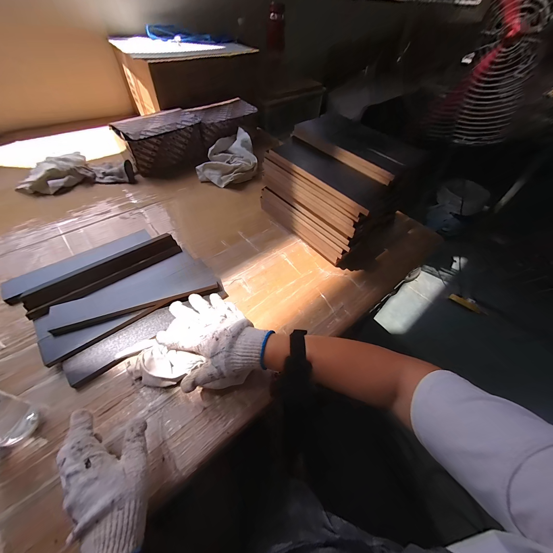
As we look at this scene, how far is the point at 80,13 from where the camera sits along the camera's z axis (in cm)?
105.8

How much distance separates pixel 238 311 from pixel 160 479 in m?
0.26

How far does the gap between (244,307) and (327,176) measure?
396mm

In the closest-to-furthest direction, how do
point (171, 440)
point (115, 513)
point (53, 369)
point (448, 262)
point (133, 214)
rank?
point (115, 513)
point (171, 440)
point (53, 369)
point (133, 214)
point (448, 262)

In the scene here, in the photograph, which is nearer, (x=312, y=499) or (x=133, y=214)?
(x=312, y=499)

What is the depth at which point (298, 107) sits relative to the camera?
4.094 feet

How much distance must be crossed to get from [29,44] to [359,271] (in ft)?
5.53

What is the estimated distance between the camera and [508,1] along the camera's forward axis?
0.76 meters

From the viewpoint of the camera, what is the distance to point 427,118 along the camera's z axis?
44.22 inches

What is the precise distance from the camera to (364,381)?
1.039 feet

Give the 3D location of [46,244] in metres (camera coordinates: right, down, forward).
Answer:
(-0.531, -0.073, 0.554)

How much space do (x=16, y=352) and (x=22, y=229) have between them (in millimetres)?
340

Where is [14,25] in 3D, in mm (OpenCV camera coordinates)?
(-1080, -1035, 992)

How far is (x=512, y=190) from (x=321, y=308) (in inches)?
93.95

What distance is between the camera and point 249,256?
23.13 inches

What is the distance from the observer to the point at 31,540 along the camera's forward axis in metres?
0.29

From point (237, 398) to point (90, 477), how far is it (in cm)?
19.0

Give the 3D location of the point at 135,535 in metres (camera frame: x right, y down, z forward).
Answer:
(-0.143, 0.262, 0.244)

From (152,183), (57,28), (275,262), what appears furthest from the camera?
(57,28)

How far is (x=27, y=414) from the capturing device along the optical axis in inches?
13.73

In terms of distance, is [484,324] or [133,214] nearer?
[133,214]

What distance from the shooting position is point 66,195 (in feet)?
2.27

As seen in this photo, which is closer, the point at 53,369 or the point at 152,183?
the point at 53,369
